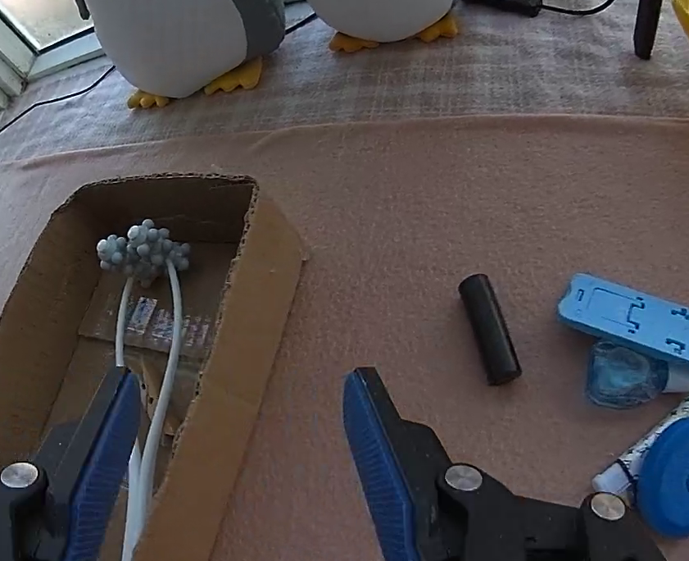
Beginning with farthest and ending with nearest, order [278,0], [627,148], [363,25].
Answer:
1. [278,0]
2. [363,25]
3. [627,148]

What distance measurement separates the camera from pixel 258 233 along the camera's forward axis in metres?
0.240

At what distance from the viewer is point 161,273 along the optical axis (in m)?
0.309

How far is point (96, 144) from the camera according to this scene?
0.448m

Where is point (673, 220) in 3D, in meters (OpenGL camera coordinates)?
(0.180, 0.028, -0.230)

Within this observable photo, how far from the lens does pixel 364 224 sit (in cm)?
29.5

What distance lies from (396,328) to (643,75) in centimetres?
23.5

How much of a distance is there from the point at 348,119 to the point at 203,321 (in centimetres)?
17.0

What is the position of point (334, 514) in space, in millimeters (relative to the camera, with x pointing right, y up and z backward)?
(-1, -110, -222)

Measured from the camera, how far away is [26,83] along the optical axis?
2.006 feet

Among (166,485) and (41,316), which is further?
(41,316)

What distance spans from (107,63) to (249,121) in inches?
11.90

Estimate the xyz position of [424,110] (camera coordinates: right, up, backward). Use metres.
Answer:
(0.057, 0.111, -0.323)

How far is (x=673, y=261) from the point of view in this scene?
8.70 inches

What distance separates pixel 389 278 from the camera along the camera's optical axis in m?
0.273

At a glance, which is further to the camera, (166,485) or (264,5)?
(264,5)

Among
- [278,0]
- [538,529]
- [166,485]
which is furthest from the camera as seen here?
[278,0]

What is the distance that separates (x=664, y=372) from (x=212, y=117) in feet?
1.220

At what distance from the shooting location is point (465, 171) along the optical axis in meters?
0.288

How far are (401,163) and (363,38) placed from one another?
12.7 centimetres

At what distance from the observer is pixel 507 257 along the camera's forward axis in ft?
0.837

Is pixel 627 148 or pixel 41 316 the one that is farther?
pixel 41 316

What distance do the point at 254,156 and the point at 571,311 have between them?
0.241 m
